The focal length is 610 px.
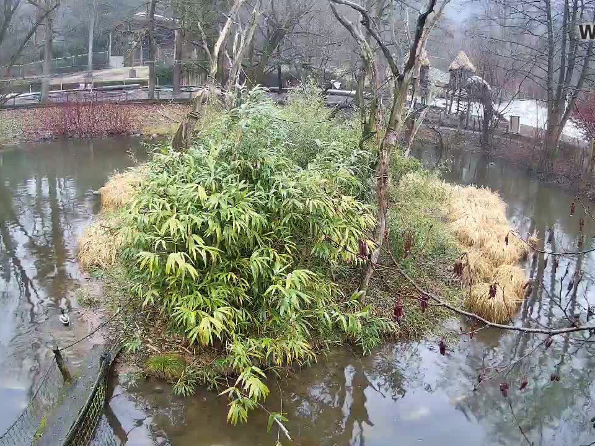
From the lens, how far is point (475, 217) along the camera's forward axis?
10054 mm

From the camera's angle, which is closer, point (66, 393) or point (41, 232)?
point (66, 393)

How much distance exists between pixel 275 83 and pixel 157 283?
63.4 ft

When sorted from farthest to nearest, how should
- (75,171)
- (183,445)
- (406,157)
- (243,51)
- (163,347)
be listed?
(75,171) → (243,51) → (406,157) → (163,347) → (183,445)

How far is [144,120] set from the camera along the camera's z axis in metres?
19.4

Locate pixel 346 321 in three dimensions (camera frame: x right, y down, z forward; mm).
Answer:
(552, 1108, 6826)

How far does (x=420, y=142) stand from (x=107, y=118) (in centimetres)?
939

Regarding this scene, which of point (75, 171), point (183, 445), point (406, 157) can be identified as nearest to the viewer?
point (183, 445)

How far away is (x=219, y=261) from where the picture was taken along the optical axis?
233 inches

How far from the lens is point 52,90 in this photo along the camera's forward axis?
75.4 feet

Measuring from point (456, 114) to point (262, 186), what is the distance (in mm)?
14754

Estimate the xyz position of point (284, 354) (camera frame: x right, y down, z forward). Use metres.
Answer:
(-0.14, 1.34, 6.18)

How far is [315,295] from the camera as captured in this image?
614cm

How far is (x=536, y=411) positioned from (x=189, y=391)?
336 centimetres

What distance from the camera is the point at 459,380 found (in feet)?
21.0

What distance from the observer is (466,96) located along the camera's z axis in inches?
745

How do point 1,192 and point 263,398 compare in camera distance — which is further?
point 1,192

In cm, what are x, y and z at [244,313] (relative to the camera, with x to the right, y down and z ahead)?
(-52, 88, 596)

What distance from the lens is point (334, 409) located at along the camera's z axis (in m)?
5.88

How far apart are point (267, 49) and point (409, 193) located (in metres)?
13.6

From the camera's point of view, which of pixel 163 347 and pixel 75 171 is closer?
pixel 163 347

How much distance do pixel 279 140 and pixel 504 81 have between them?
12.6 metres

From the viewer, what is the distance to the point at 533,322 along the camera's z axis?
7722 millimetres
